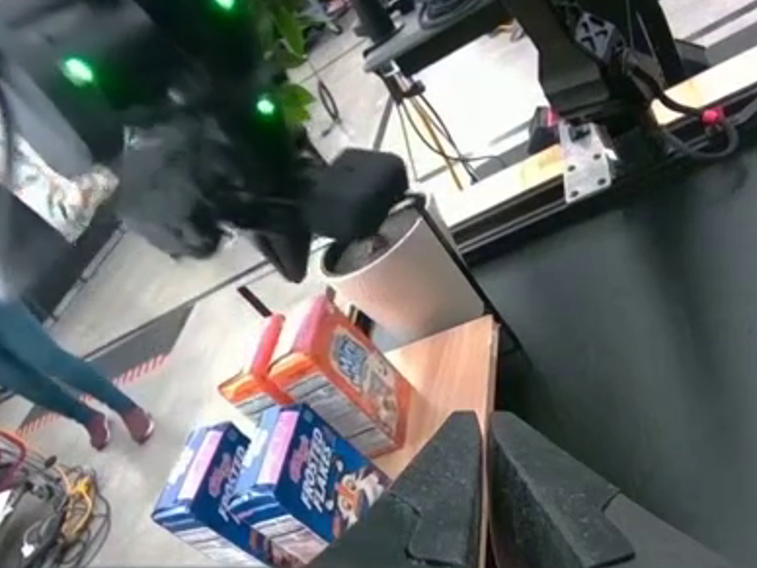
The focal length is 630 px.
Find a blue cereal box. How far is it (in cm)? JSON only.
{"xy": [313, 485], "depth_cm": 39.7}
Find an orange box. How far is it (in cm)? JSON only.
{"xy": [252, 393], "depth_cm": 48.9}
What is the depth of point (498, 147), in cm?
268.6
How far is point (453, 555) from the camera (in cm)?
6.0
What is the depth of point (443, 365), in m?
0.561
